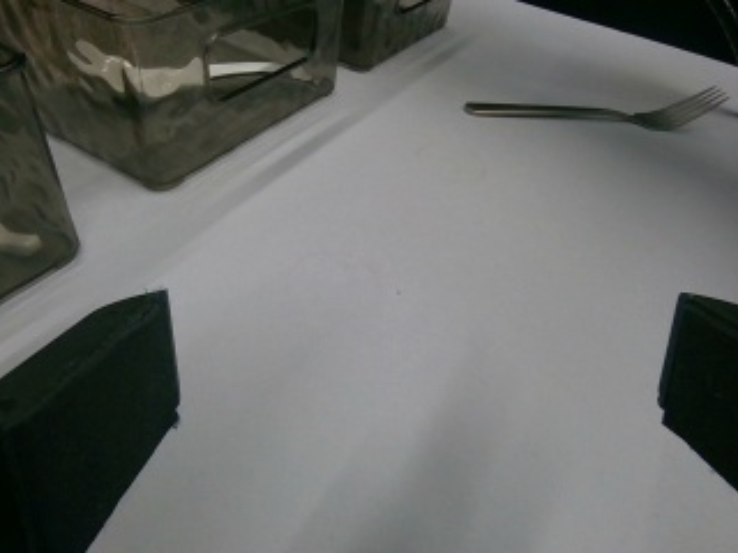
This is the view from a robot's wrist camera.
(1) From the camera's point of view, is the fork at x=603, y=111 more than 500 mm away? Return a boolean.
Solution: False
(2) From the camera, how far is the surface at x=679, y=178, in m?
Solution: Estimated at 0.311 m.
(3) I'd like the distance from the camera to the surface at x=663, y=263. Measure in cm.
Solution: Roughly 24.9 cm from the viewpoint.
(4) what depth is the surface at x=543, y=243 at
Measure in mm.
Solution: Estimated at 247 mm.
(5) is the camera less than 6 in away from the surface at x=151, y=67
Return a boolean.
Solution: False
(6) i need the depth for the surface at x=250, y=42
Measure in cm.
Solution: Estimated at 24.3 cm.
